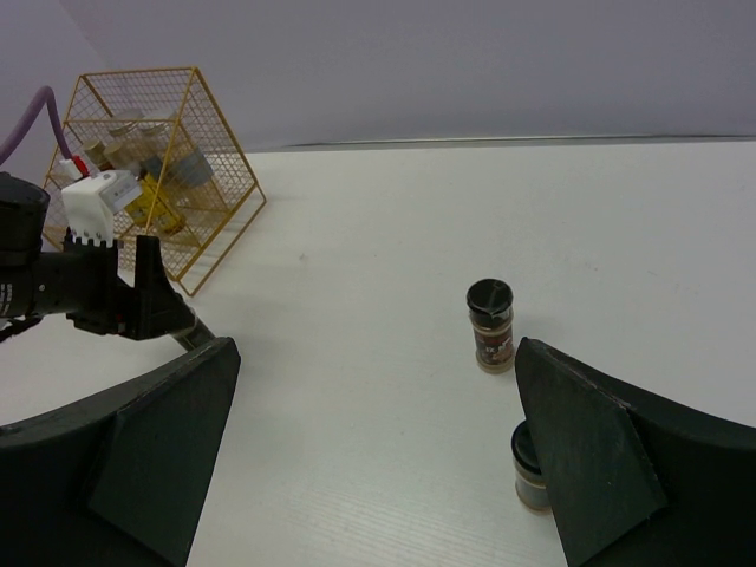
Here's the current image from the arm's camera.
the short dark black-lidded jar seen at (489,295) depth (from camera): 0.408 meters.
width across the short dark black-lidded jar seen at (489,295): 0.035 meters.
